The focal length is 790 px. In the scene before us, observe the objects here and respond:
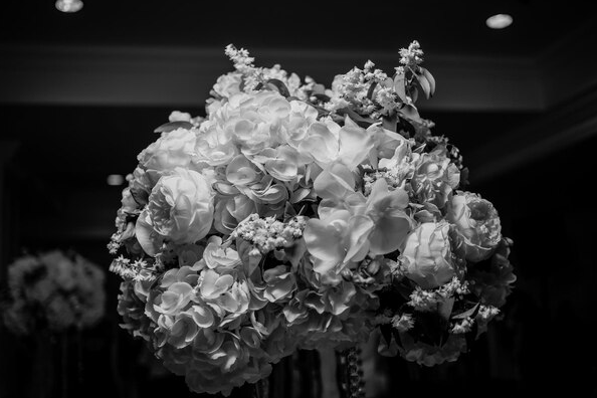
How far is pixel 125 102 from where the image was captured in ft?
13.9

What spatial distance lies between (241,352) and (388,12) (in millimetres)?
3090

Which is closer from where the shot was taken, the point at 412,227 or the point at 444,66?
the point at 412,227

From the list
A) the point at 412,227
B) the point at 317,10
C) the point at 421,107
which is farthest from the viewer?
the point at 421,107

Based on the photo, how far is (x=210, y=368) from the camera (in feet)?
3.27

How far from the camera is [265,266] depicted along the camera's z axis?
3.24 ft

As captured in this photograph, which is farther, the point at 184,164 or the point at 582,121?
the point at 582,121

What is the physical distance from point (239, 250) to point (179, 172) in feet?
0.46

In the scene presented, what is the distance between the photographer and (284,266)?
3.18ft

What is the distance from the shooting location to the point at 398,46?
4.28 m

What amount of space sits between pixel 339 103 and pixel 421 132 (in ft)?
0.42

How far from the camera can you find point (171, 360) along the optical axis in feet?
3.35

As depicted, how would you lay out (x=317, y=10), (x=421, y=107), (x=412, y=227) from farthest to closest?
(x=421, y=107) > (x=317, y=10) > (x=412, y=227)

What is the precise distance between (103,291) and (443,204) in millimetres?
3080

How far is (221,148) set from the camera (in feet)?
3.38

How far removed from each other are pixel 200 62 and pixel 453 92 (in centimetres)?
150

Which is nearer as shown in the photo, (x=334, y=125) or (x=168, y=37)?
(x=334, y=125)

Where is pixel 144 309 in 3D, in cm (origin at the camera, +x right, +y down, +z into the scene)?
(-21, 15, 110)

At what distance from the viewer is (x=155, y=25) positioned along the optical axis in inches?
153

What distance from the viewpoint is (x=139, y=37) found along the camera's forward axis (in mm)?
4033

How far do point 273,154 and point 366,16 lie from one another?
301 cm

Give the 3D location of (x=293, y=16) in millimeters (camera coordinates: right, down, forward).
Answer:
(-22, -888, 3829)

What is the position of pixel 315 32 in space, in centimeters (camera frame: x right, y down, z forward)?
(9, -86, 405)
